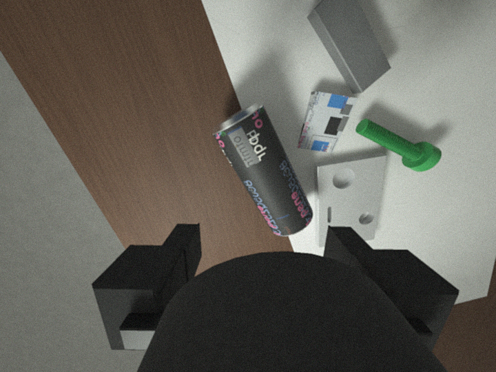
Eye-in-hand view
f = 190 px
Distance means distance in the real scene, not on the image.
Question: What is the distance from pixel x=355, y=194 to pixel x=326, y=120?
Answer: Roughly 10 centimetres

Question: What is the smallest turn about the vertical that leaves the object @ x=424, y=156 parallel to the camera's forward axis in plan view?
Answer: Roughly 62 degrees

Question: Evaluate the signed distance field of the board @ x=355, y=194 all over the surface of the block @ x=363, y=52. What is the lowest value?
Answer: Roughly 7 centimetres

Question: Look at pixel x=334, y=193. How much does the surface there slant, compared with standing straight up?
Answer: Roughly 90 degrees

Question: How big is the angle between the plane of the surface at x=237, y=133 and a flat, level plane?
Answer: Roughly 8 degrees

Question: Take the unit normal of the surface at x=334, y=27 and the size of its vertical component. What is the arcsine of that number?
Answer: Roughly 90 degrees

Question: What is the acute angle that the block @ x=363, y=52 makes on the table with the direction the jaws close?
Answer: Roughly 47 degrees

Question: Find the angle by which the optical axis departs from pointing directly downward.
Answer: Roughly 24 degrees

